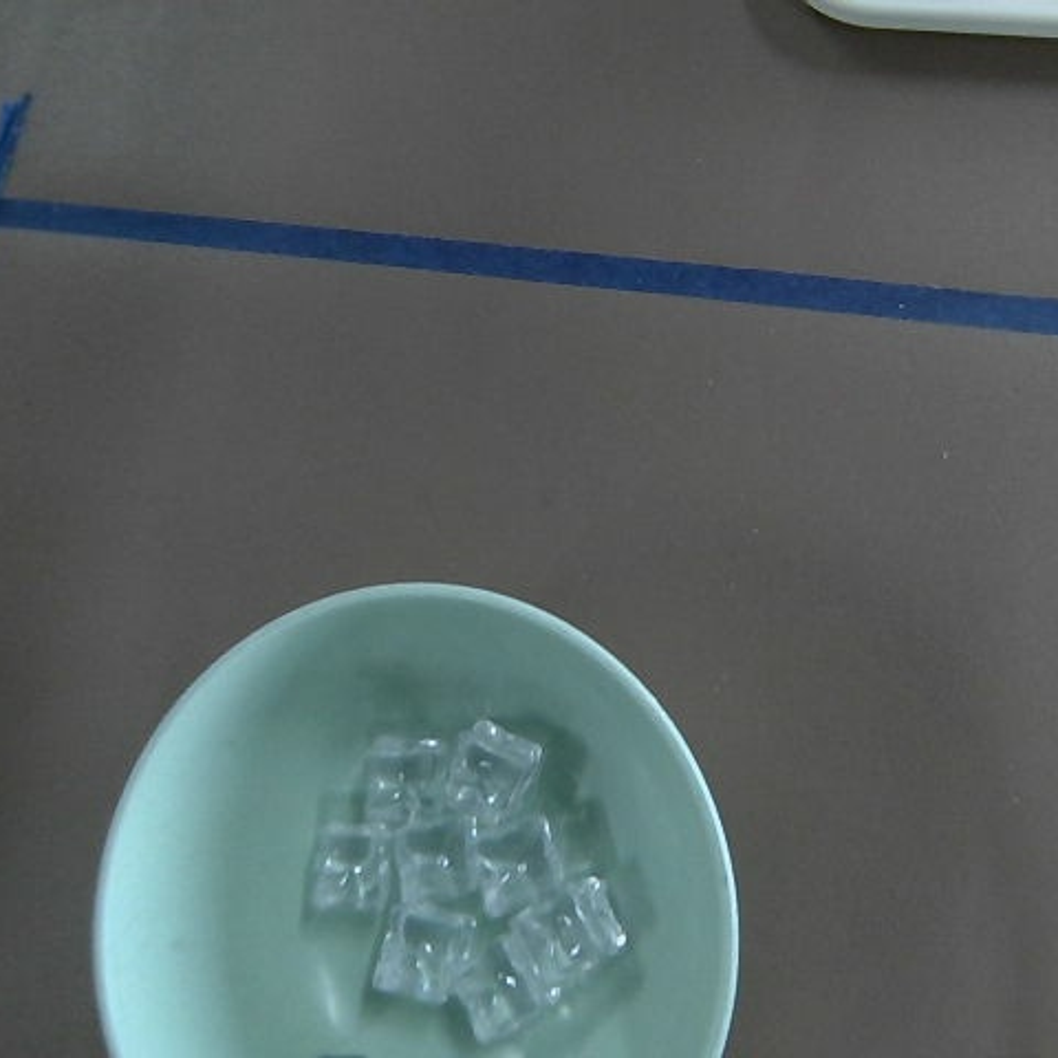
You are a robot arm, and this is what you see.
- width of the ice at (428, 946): 22 mm
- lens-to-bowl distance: 237 mm
